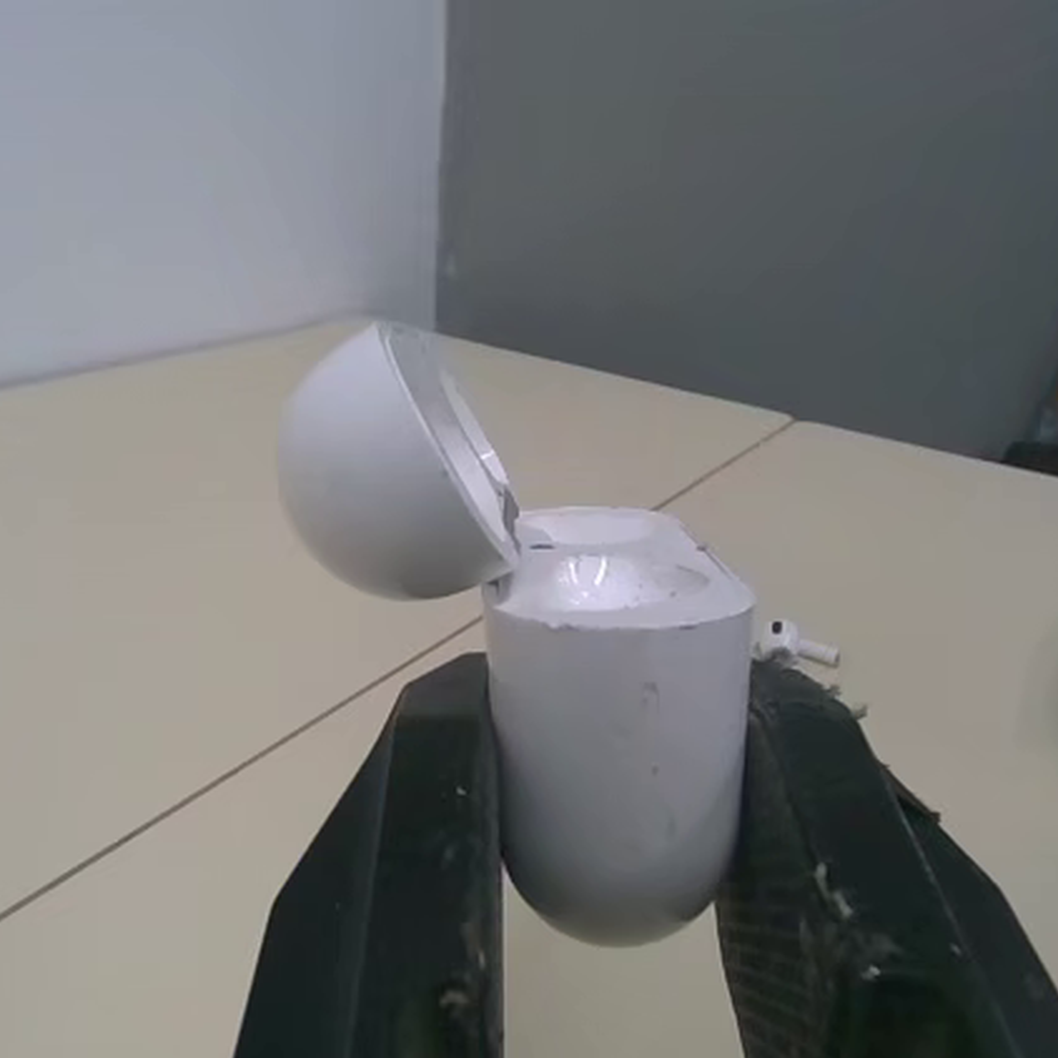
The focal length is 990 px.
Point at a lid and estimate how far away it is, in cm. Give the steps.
Pixel: (394, 482)
Opposite edges: (322, 361), (453, 593)
Apparent size = √((453 - 322)² + (593 - 361)²) = 266 px
Physical size ≈ 2.0 cm
Distance from the camera = focal length · physical size / apparent size = 990 · 2.0 / 266 = 7.4 cm
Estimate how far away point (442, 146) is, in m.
0.840
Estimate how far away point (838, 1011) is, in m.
0.061
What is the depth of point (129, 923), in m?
0.232
